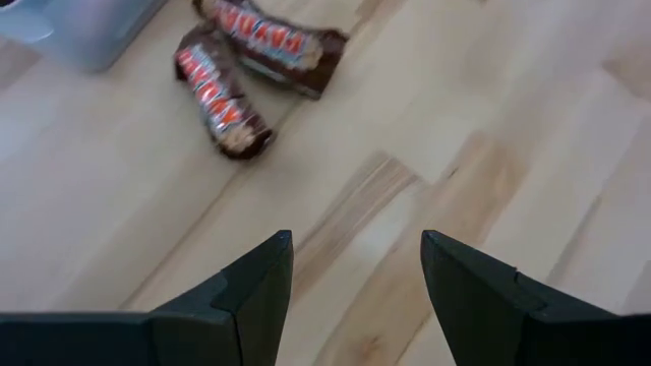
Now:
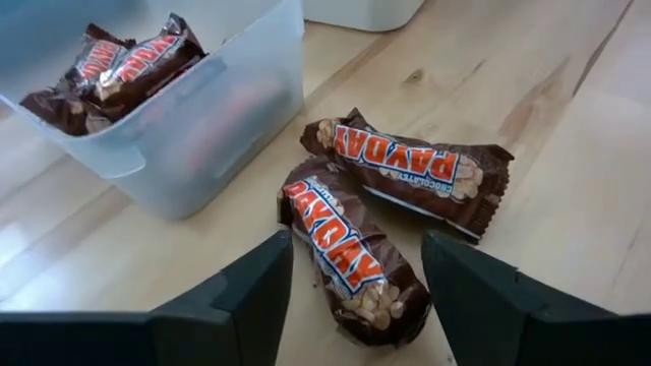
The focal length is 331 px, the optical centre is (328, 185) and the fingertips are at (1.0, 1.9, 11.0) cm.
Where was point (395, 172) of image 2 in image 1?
[259, 45]
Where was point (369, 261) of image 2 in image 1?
[234, 111]
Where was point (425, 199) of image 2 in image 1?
[280, 68]
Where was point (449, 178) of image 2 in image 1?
[296, 53]
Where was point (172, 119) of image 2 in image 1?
out of view
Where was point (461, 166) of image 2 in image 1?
[307, 44]
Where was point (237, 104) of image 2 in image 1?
out of view
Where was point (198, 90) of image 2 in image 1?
out of view
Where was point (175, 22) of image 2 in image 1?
out of view
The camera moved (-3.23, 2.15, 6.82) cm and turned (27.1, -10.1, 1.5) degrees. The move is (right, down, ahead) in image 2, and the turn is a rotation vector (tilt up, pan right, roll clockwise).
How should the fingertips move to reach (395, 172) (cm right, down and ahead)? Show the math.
Match in image 1: (259, 45)
Lens distortion: small
With the camera's turn undone = (259, 45) rotated by (-27.1, 10.1, -1.5) degrees = (321, 211)
Shift in x = 321 - 395 = -74 px
Pixels from centre = 321 - 328 = -7 px
Depth = (focal length × move right - pixels from centre × move ahead) / shift = (331 × (-3.23) - (-7) × 6.82) / (-74) = (-1069.13 - (-47.74)) / (-74) = -1021.39 / (-74) = 13.8 cm
Right of the camera = (x - centre x) × depth / focal length = (395 - 328) × 13.8 / 331 = 2.8 cm
Down from the camera = (y - centre y) × depth / focal length = (172 - 185) × 13.8 / 331 = -0.5 cm
From the fingertips = (right, down, depth) - fingertips = (2.8, -0.5, 13.8) - (1.0, 1.9, 11.0) = (1.8, -2.4, 2.8) cm
Is that point where the fingertips would close? no
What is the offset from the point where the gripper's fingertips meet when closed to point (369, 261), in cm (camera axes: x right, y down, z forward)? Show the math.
Match in image 1: (234, 111)
Lens distortion: small
With the camera's turn undone = (234, 111) rotated by (-27.1, 10.1, -1.5) degrees = (295, 273)
Shift in x = 295 - 369 = -74 px
Pixels from centre = 295 - 328 = -33 px
Depth = (focal length × move right - pixels from centre × move ahead) / shift = (331 × (-3.23) - (-33) × 6.82) / (-74) = (-1069.13 - (-225.06)) / (-74) = -844.07 / (-74) = 11.4 cm
Right of the camera = (x - centre x) × depth / focal length = (369 - 328) × 11.4 / 331 = 1.4 cm
Down from the camera = (y - centre y) × depth / focal length = (261 - 185) × 11.4 / 331 = 2.6 cm
From the fingertips = (right, down, depth) - fingertips = (1.4, 2.6, 11.4) - (1.0, 1.9, 11.0) = (0.4, 0.7, 0.4) cm
Is that point where the fingertips would close? yes
